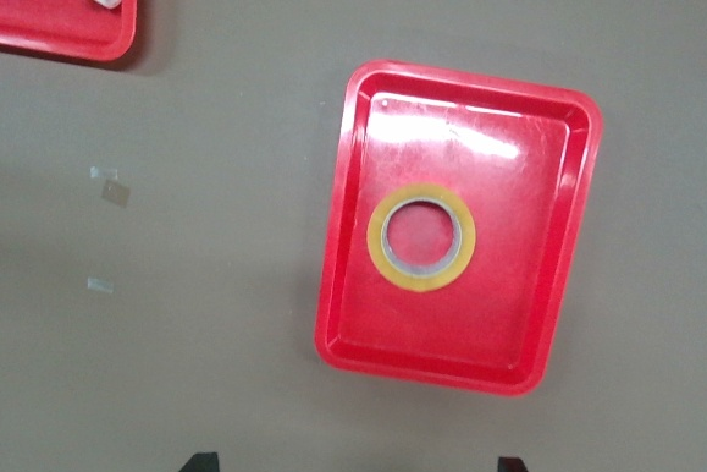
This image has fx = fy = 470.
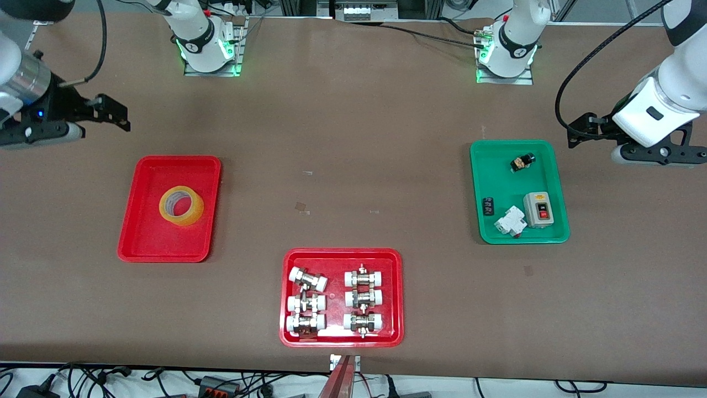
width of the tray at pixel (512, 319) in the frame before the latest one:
26.7cm
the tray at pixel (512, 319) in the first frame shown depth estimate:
55.3cm
